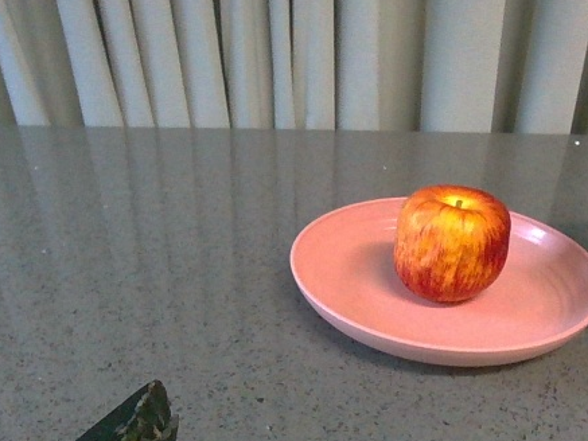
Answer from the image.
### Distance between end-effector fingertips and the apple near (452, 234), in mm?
208 millimetres.

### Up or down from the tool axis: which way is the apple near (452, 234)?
Down.

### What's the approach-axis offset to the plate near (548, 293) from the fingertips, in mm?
213 millimetres.

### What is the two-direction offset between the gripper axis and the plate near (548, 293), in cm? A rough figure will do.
13 centimetres right, 11 centimetres down.

